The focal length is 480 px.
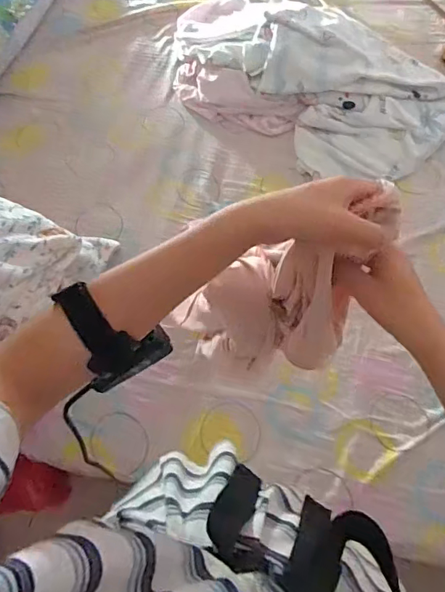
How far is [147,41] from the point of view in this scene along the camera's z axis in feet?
4.406

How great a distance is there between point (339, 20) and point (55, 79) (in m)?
0.814

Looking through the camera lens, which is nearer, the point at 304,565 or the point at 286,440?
the point at 304,565

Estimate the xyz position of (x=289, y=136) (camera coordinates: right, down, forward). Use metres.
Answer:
(0.179, -0.429, 1.223)

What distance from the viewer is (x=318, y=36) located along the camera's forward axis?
3.698 feet

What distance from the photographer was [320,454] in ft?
3.217

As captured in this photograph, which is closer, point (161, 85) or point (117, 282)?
point (117, 282)

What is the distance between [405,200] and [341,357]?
16.10 inches

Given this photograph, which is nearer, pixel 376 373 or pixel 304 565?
pixel 304 565

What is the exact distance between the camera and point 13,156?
3.801ft

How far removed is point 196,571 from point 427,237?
94.5cm

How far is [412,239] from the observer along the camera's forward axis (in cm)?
111.2

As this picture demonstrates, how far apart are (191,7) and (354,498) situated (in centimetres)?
138.4

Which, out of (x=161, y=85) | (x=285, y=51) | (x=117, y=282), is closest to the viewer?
(x=117, y=282)

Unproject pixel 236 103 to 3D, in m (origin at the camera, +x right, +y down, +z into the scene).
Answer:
(0.040, -0.523, 1.217)

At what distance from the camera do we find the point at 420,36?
1.399 meters

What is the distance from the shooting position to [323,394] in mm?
1002

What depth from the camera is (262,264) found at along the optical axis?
51.7 cm

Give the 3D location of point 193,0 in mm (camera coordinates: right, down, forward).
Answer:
(-93, -971, 1409)

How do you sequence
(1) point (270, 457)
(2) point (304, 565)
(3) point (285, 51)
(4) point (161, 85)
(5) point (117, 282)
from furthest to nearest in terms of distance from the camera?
1. (4) point (161, 85)
2. (3) point (285, 51)
3. (1) point (270, 457)
4. (2) point (304, 565)
5. (5) point (117, 282)

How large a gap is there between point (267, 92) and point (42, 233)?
2.162ft

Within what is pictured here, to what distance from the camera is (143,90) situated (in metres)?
1.280

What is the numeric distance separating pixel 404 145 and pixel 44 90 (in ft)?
3.216
